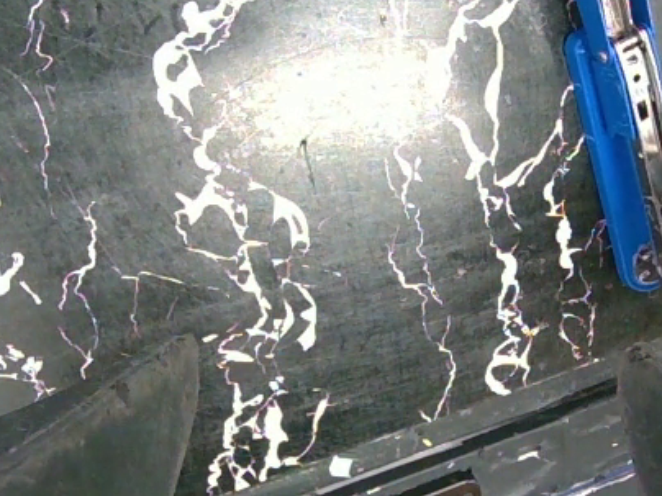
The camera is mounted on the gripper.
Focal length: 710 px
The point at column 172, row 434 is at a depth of 140 millimeters.
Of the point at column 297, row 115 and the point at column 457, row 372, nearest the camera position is the point at column 297, row 115.
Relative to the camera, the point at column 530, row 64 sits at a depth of 308 millimeters.
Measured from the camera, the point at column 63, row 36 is 260 millimeters away.
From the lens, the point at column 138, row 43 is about 266 millimeters away.
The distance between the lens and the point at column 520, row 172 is 329 millimeters.
